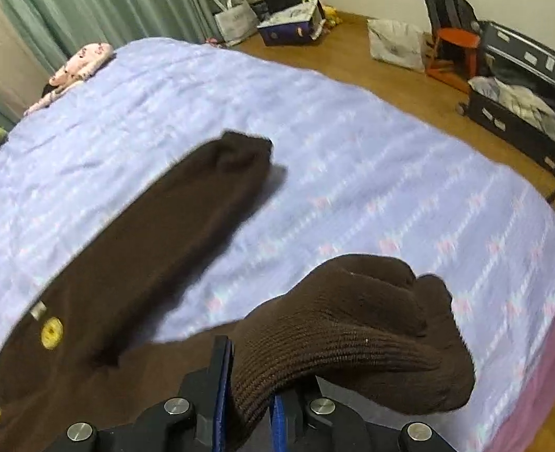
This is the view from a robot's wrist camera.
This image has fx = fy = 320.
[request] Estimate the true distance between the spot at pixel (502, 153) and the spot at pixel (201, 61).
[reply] 45.2 inches
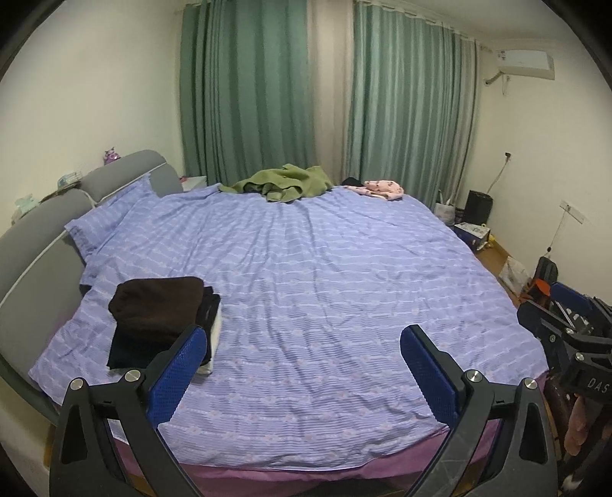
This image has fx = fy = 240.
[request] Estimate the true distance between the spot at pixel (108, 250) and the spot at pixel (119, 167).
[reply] 27.8 inches
